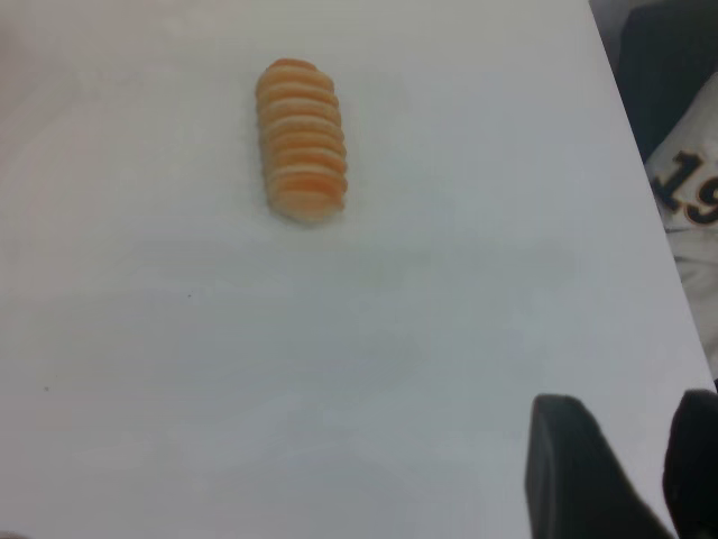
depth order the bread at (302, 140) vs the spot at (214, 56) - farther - the spot at (214, 56)
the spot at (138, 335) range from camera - 45 centimetres
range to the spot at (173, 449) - 41 centimetres
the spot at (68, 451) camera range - 41 centimetres
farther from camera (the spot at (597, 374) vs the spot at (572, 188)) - the spot at (572, 188)
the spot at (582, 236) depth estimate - 52 centimetres
